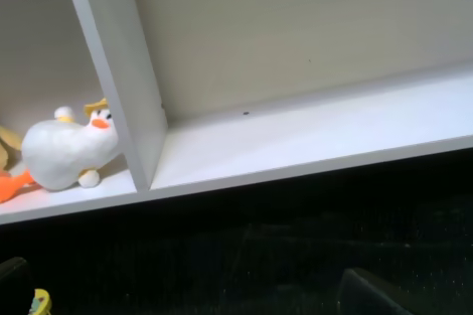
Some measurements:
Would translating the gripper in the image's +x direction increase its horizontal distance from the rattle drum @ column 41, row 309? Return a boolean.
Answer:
true
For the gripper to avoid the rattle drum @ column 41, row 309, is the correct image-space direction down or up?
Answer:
up
